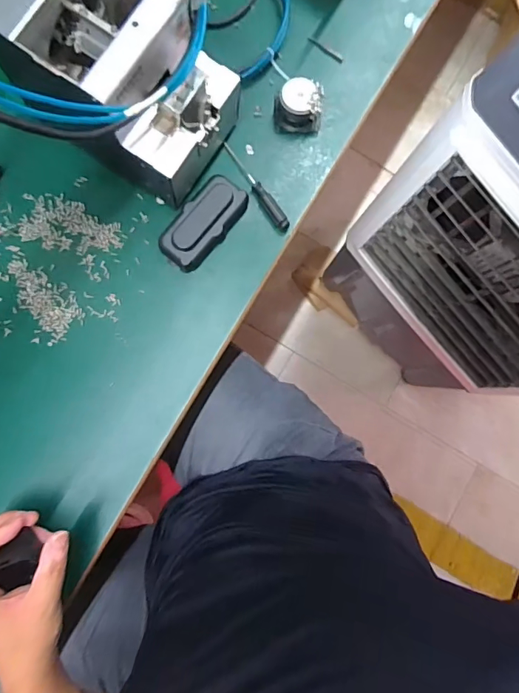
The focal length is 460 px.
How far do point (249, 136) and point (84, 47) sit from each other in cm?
18.5

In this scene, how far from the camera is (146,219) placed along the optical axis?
1.652ft

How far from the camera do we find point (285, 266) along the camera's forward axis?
1.235m

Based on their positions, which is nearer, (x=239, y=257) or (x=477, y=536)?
(x=239, y=257)

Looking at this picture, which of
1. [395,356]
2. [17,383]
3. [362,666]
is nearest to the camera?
[362,666]

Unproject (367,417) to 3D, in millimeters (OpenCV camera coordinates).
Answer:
(296, 195, 1257)

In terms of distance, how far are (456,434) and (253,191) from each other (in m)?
0.993

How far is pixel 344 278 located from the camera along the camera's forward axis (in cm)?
118.3

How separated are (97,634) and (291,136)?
2.114ft

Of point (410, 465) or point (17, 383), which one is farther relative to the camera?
point (410, 465)

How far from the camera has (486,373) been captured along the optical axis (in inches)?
30.22

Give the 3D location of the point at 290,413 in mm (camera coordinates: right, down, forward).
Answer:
(39, 85, 581)

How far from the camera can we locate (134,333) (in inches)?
19.55

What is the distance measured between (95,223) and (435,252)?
486 mm

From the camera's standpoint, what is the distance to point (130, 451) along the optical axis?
48.8cm

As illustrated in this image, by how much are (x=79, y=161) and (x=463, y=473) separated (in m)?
1.178

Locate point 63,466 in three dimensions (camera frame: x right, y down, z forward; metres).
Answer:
(-0.201, 0.123, 0.468)

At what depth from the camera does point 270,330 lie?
1234 millimetres

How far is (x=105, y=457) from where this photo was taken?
47.8 cm

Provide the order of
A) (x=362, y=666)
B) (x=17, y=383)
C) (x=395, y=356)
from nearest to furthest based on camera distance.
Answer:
(x=362, y=666), (x=17, y=383), (x=395, y=356)

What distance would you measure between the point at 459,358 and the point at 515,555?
2.241ft

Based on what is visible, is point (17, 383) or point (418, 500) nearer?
point (17, 383)

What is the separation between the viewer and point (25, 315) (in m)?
0.480
